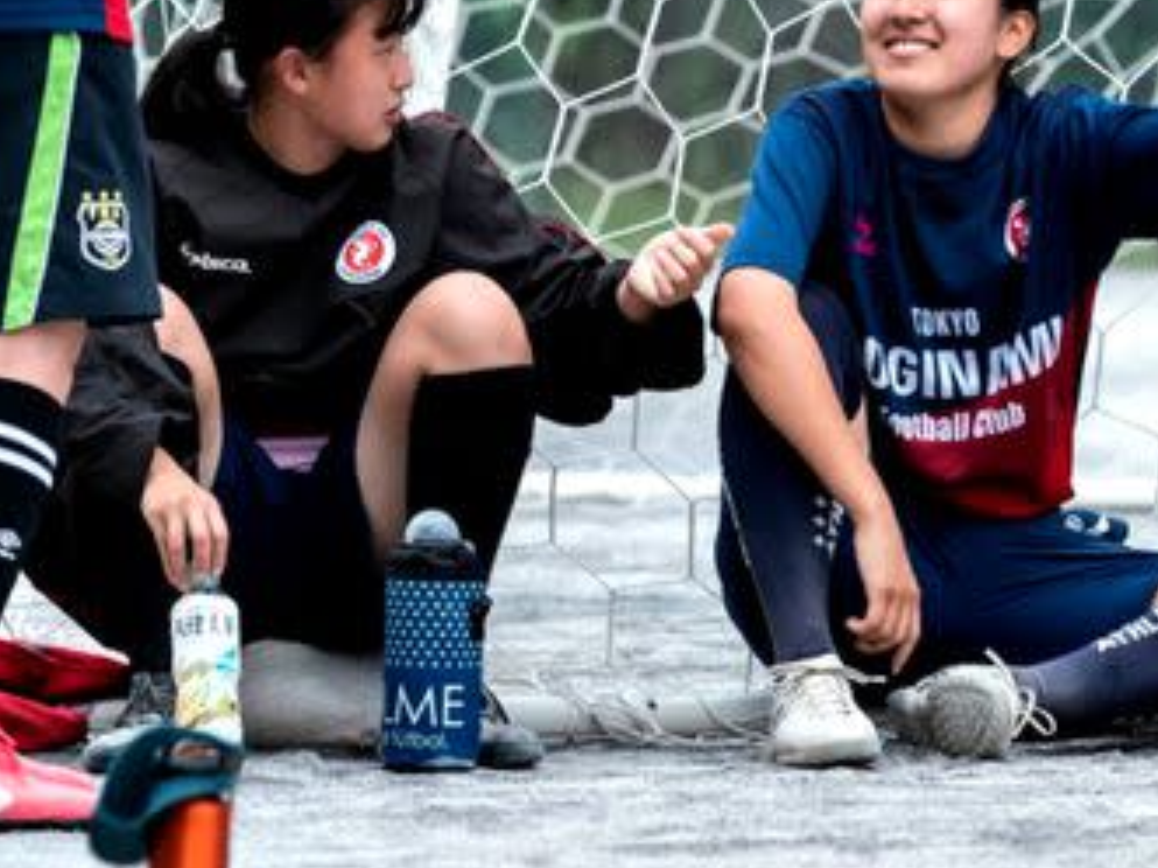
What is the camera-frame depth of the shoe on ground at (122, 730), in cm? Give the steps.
Opposite edges: (169, 673), (94, 775)
Real span across the view ≈ 12.9 cm
Apparent span = √((169 - 94)² + (775 - 673)²) = 127 px
Focal length ≈ 7980 px
Distance = focal length × real span / apparent span = 7980 × 12.9 / 127 = 810.6 cm
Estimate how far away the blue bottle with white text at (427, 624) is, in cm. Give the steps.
Opposite edges: (436, 510), (432, 772)
Real span across the view ≈ 25.8 cm
Apparent span = √((436 - 432)² + (772 - 510)²) = 262 px
Distance = focal length × real span / apparent span = 7980 × 25.8 / 262 = 785.8 cm
